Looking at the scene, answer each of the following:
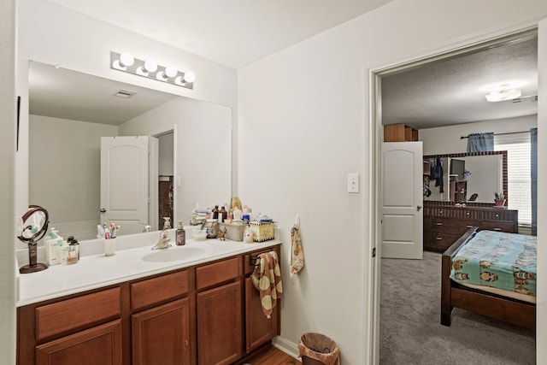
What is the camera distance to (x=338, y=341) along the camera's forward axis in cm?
197

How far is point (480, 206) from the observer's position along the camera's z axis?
16.9 ft

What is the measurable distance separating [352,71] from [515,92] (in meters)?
2.69

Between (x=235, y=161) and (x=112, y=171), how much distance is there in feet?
3.39

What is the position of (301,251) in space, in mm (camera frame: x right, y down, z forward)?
(211, 525, 2162)

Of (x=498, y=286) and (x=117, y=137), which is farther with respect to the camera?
(x=498, y=286)

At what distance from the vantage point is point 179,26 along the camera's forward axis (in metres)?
1.93

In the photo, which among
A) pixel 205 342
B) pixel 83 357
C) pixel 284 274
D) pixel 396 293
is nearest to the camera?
pixel 83 357

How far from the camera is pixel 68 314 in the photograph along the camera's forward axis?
1.29m

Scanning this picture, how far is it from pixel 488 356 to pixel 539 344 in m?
1.34

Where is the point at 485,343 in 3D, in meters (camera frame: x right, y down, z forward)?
(1.79, 1.36, 2.41)

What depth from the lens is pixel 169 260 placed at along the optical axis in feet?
6.64

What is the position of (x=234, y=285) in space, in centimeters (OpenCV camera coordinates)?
(-27, 71, 198)

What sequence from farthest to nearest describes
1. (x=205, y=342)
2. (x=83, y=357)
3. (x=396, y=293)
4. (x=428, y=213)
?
(x=428, y=213), (x=396, y=293), (x=205, y=342), (x=83, y=357)

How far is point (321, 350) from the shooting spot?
202 cm

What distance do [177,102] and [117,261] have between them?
4.21 ft

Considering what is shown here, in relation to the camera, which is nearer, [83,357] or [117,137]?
[83,357]

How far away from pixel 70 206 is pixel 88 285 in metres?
0.75

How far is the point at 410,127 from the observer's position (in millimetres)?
5441

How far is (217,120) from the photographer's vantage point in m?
2.59

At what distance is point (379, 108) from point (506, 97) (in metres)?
2.59

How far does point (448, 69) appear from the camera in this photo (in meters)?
2.83

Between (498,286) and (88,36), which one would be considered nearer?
(88,36)
